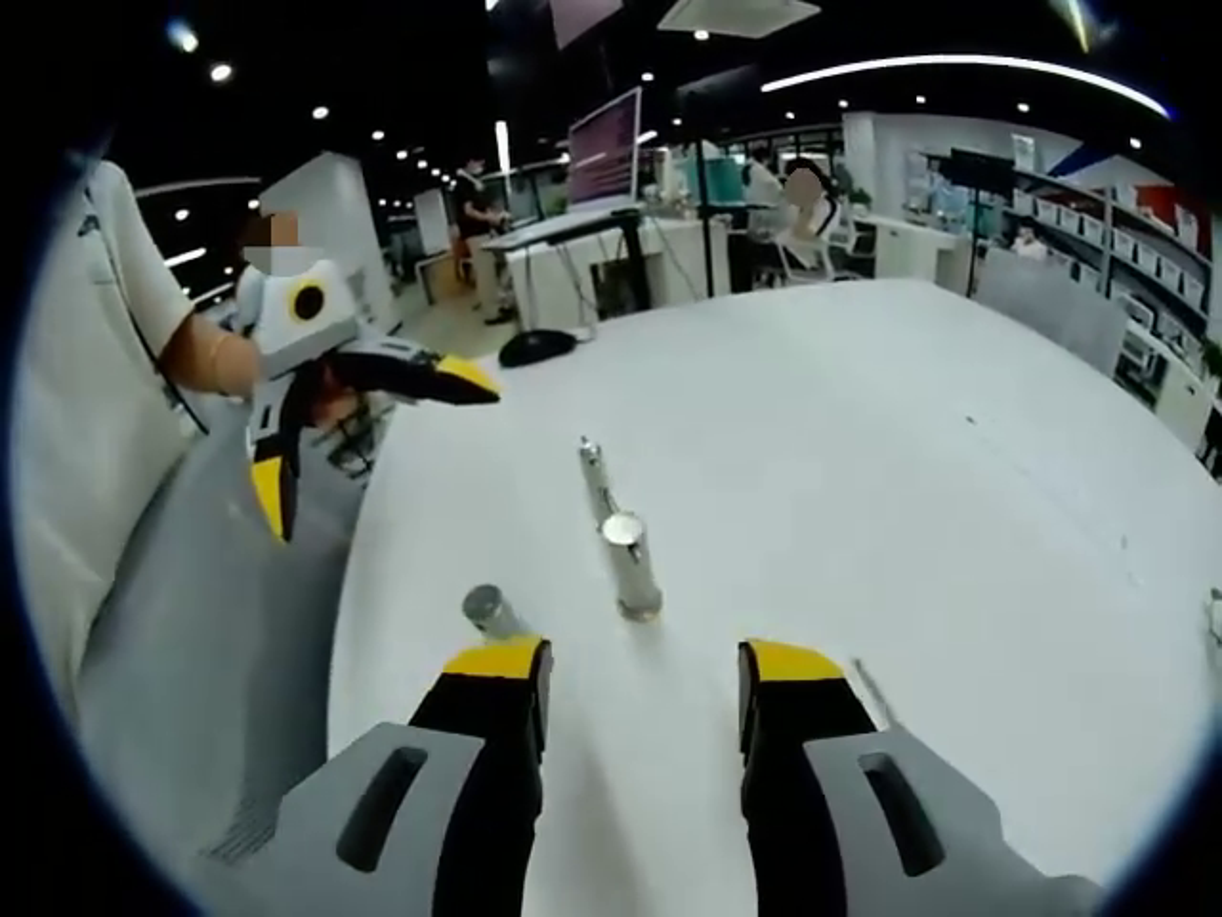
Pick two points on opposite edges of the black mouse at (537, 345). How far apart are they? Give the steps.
Real span ≈ 10.4 cm
Edges: (499, 354), (574, 337)
Span in the image = √((574 − 499)² + (354 − 337)²) = 77 px
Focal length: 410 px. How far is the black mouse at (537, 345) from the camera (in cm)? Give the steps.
Distance from the camera = focal length × real span ÷ span in the image = 410 × 10.4 ÷ 77 = 55.4 cm
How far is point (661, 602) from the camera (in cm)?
21.3
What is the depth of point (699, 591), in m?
0.219
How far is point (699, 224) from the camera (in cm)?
179.7
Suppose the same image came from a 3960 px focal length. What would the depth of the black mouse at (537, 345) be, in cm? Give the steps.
Distance from the camera = focal length × real span ÷ span in the image = 3960 × 10.4 ÷ 77 = 534.9 cm
